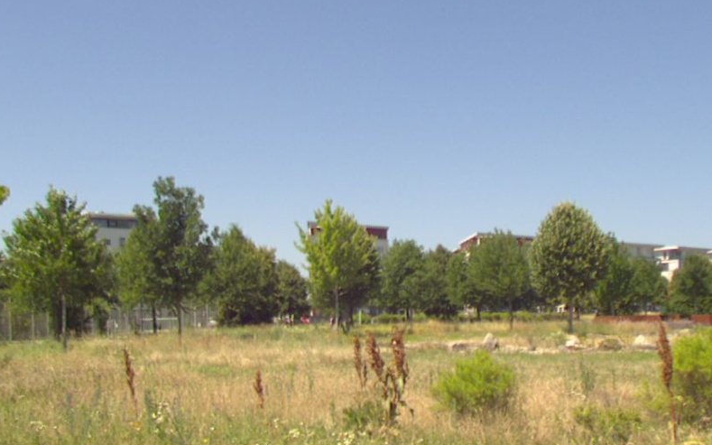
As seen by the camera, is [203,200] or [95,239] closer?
[95,239]

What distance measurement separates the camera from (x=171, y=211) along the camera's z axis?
51775mm

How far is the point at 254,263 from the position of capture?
252ft

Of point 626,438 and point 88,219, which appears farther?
point 88,219

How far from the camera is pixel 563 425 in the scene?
9248mm

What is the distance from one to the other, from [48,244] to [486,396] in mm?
19719

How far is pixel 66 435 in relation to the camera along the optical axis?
913 centimetres

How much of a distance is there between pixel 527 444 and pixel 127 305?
71103 mm

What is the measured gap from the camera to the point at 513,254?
6592 cm

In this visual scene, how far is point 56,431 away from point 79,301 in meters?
53.7

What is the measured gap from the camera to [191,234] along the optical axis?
1965 inches

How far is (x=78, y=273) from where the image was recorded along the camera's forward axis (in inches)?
1090

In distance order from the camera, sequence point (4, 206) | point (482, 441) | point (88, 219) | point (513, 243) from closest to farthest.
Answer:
point (482, 441)
point (4, 206)
point (88, 219)
point (513, 243)

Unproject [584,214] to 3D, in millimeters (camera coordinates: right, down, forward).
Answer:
(13421, -377, 54361)

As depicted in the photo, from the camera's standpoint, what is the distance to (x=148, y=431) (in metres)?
10.1

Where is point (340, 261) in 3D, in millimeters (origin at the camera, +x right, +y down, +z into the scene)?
(-801, 1922, 45119)

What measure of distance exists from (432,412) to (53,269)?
18271mm

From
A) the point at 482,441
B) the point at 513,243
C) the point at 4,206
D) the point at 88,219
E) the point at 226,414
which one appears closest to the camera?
the point at 482,441

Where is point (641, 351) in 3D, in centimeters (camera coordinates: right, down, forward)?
(943, 419, 3003)

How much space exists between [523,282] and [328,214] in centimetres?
2500

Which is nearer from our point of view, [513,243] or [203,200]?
[203,200]

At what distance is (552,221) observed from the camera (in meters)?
53.6

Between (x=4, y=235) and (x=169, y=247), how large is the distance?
77.9 ft
